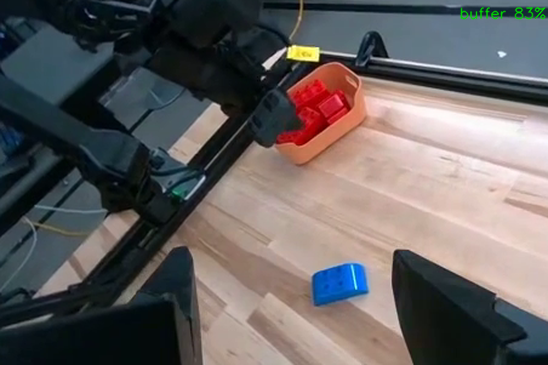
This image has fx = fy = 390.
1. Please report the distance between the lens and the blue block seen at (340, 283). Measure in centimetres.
about 42.5 cm
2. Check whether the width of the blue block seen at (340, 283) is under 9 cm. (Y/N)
Y
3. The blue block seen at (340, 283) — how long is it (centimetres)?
about 6.1 cm
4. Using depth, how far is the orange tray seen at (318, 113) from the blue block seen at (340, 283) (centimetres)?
about 25.1 cm
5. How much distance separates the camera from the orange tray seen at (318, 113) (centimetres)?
about 55.8 cm
